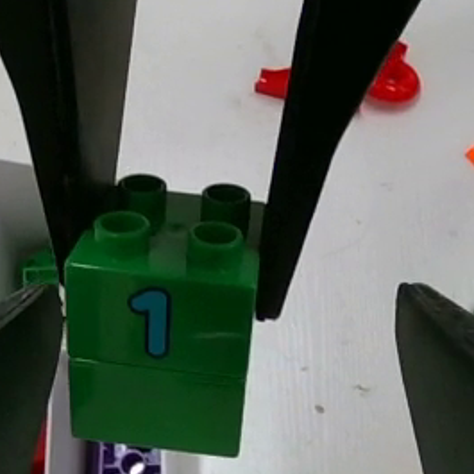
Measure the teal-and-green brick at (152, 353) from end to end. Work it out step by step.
True size ≈ 4.6 cm
Opposite edges: (143, 443), (170, 194)
Size in the image = sqrt((170 - 143)^2 + (443 - 194)^2) = 250 px
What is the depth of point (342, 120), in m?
0.105
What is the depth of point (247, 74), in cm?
51.3
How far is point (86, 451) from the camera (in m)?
0.354
